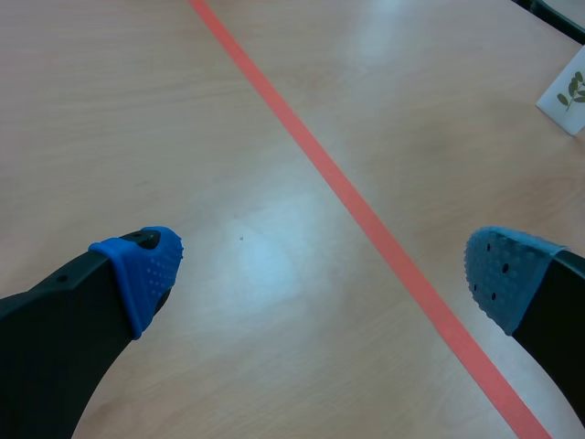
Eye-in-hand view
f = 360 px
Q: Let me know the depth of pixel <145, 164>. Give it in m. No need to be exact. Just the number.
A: 0.28
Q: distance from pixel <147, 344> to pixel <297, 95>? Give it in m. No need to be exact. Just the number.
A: 0.26
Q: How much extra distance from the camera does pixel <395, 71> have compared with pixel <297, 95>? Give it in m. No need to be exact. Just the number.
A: 0.06
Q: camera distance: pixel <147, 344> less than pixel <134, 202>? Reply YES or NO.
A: YES
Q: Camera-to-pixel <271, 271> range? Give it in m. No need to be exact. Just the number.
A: 0.24
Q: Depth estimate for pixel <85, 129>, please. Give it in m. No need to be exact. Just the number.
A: 0.29
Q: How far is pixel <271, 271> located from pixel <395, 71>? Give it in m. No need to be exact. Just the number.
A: 0.30
